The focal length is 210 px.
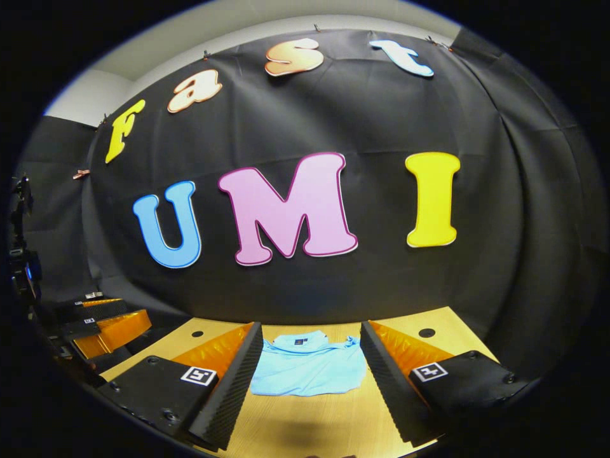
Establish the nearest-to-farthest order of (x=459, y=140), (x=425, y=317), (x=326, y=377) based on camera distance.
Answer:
(x=326, y=377) → (x=459, y=140) → (x=425, y=317)

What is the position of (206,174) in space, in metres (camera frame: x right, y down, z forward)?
(-0.286, -0.180, 0.521)

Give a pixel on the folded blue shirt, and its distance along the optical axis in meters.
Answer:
(309,373), 0.379 meters

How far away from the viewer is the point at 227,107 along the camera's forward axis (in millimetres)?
484

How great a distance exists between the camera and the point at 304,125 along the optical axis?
0.477m

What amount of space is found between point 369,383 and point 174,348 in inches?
24.75

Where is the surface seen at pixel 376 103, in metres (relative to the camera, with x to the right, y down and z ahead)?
(0.197, -0.400, 0.439)

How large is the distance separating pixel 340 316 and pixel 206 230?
525 mm

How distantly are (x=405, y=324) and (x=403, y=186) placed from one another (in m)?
0.483

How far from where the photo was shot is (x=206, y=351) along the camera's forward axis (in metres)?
0.085

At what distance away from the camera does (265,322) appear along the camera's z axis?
65.3 cm

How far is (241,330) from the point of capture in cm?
11.9

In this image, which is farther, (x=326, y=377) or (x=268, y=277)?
(x=268, y=277)

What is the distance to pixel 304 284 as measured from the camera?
0.573m

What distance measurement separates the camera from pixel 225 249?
567 millimetres

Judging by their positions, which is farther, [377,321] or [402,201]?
[377,321]

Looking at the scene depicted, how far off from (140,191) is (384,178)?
80.2cm

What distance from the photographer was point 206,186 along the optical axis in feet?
1.728
